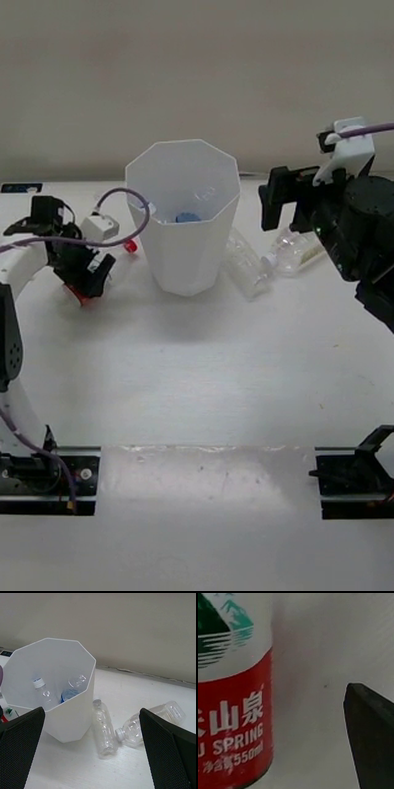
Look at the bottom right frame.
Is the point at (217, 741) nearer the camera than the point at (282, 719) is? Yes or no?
yes
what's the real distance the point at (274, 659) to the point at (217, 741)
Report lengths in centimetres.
6.6
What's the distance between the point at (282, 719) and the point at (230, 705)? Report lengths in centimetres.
7.5
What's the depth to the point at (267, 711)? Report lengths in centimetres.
16.1
